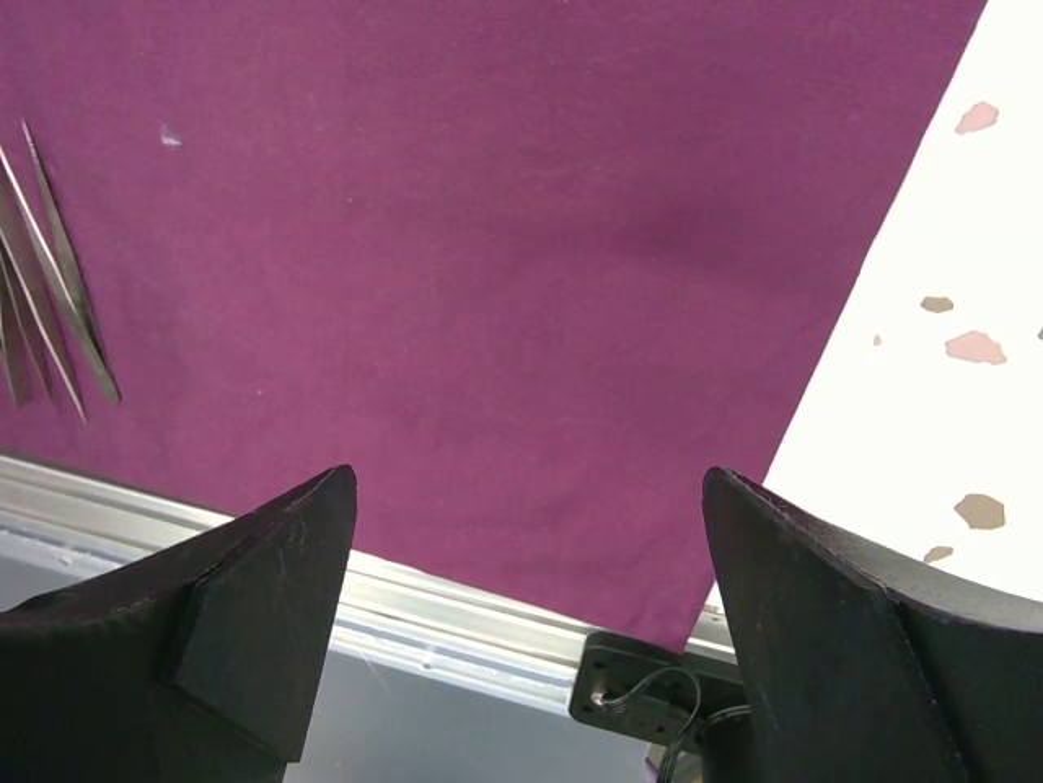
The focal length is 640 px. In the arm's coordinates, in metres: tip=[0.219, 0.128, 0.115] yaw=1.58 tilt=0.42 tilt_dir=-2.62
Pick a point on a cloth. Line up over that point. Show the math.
Cloth: pixel (515, 260)
Where the gripper would land: (593, 314)
Gap right in the picture ≈ -0.029 m
Gap up in the picture ≈ 0.018 m
Picture right, in the arm's axes = (cos(yaw), sin(yaw)) = (cos(1.58), sin(1.58)) = (-0.009, 1.000)
Picture up, in the arm's axes = (-sin(yaw), cos(yaw)) = (-1.000, -0.009)
Move = gap right × picture right + gap up × picture up = -0.029 × (-0.009, 1.000) + 0.018 × (-1.000, -0.009) = (-0.018, -0.029) m
Target = tip + move = (0.219, 0.128) + (-0.018, -0.029) = (0.201, 0.099) m
Length of the move = √((-0.018)² + (-0.029)²) = 0.034 m
Lined up before moving (within 0.02 m)? 0.034 ≥ 0.02, so no
